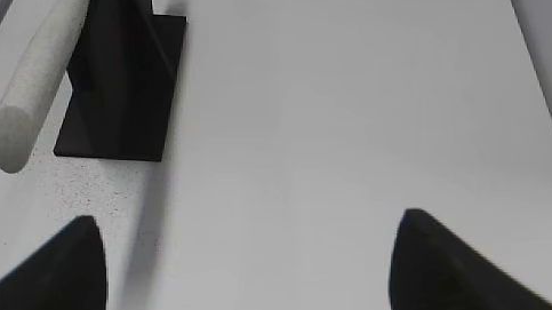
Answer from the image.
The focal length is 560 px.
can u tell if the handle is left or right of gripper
left
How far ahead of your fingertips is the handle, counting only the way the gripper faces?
roughly 14.6 cm
